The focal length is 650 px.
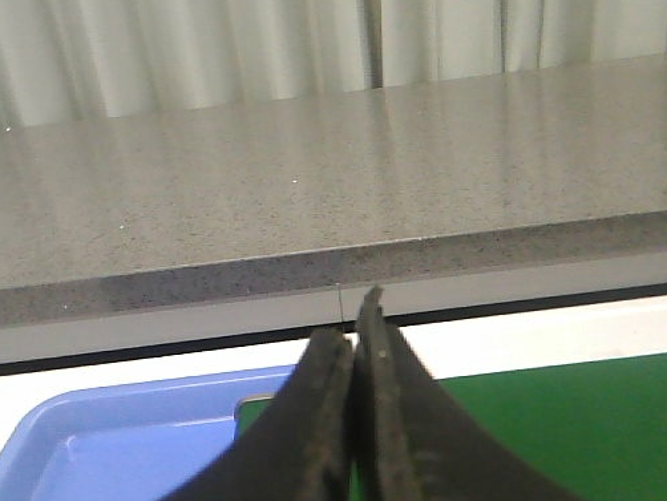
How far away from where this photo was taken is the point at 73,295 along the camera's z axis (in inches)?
24.03

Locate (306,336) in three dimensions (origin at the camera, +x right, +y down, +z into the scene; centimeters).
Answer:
(-2.7, 8.5, 64.8)

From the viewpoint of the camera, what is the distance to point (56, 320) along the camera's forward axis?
0.623 metres

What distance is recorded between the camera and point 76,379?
624 millimetres

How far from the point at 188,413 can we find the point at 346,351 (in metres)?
0.467

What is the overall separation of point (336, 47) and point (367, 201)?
568mm

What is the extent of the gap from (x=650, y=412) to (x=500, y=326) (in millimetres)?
226

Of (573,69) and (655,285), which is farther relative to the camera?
(573,69)

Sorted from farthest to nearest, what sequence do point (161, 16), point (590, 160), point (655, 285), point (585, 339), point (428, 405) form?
1. point (161, 16)
2. point (590, 160)
3. point (655, 285)
4. point (585, 339)
5. point (428, 405)

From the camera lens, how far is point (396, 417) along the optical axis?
86 mm

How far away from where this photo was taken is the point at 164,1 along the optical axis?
1113 millimetres

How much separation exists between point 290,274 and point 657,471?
1.129 feet

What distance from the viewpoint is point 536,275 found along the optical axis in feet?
2.058

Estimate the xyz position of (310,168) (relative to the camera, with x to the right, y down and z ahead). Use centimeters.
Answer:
(-2.9, -10.4, 81.7)

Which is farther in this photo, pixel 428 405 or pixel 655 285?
pixel 655 285

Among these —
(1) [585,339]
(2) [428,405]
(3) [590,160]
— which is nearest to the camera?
(2) [428,405]

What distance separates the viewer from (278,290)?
618mm

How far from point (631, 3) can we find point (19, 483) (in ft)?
3.908

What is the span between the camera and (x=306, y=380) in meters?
0.099

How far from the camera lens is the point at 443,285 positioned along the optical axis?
0.626 metres

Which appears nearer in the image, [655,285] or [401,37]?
[655,285]

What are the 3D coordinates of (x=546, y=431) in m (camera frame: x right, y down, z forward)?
(0.130, 0.110, 0.402)

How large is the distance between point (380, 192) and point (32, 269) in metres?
0.357
